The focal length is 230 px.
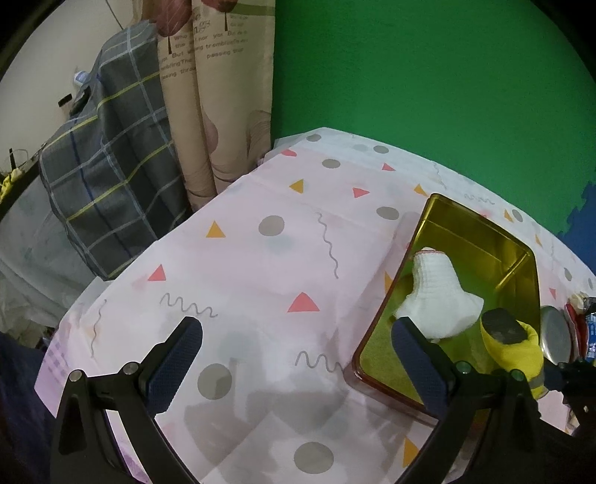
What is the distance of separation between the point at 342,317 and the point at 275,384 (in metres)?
0.086

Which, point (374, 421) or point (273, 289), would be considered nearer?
point (374, 421)

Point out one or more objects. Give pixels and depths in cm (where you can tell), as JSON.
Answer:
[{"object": "white sock", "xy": [436, 294], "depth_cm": 17.5}, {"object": "pink patterned tablecloth", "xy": [261, 261], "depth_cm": 24.6}, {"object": "gold metal tin", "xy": [516, 246]}, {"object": "green wall", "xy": [428, 75]}, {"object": "checked cloth", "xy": [112, 160], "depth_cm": 37.7}]

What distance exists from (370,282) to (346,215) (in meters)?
0.101

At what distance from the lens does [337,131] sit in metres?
0.458

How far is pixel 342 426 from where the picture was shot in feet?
0.467

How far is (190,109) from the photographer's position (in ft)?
1.001

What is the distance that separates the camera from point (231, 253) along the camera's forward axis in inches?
9.98

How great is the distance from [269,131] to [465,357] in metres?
0.581

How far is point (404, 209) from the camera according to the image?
0.961 feet

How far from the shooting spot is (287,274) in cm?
23.3

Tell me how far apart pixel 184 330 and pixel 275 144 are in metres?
0.587

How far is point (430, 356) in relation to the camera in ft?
0.237

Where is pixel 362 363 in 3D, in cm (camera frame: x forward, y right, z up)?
(17.5, 5.6, -9.5)

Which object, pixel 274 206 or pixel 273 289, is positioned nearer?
pixel 273 289

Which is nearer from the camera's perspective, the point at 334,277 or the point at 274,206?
the point at 334,277

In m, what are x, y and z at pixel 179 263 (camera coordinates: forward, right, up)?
(0.246, -0.139, -0.013)

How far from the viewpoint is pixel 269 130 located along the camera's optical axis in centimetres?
50.7
